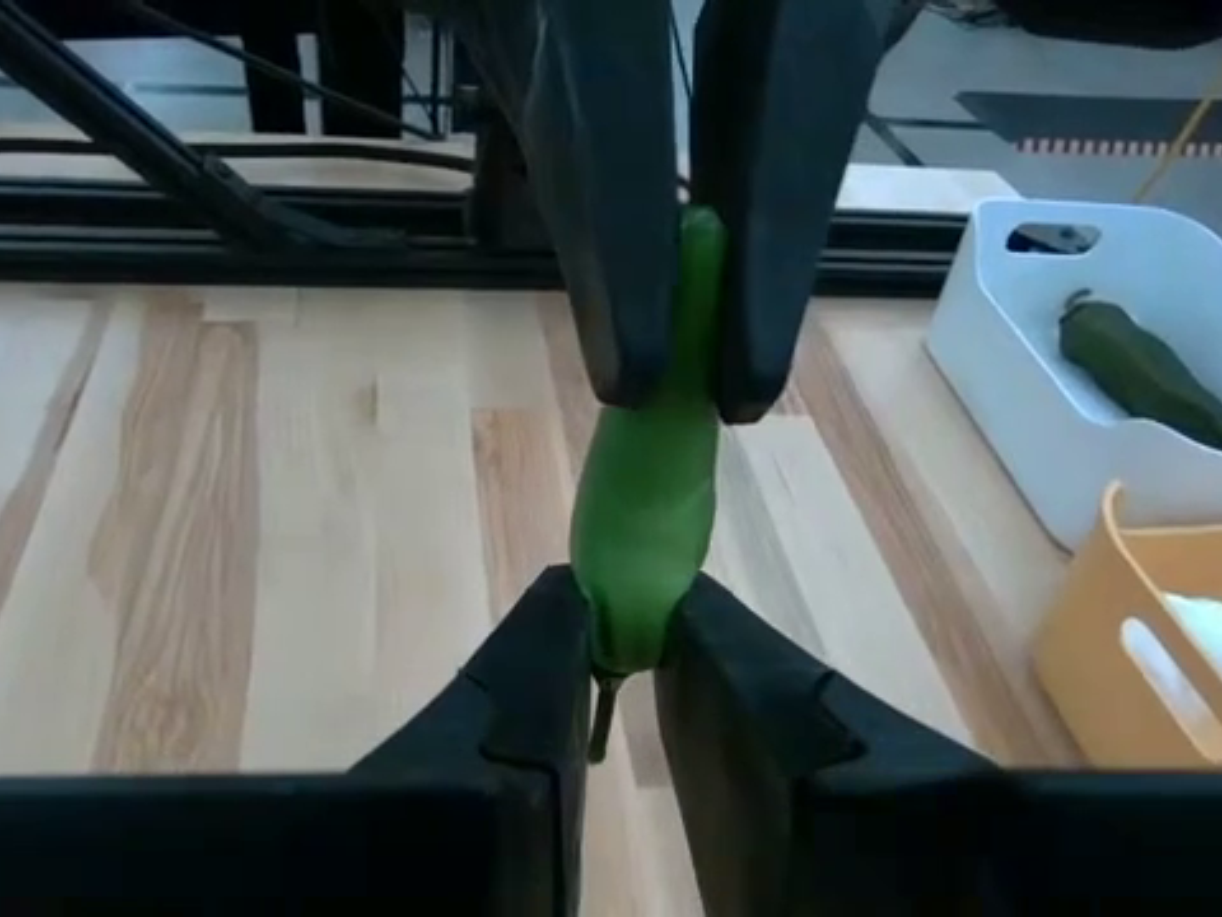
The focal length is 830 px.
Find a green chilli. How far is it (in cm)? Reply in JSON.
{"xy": [645, 497], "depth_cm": 9.0}
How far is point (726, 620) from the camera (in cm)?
8.7
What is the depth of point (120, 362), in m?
0.40
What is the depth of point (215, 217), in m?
0.43
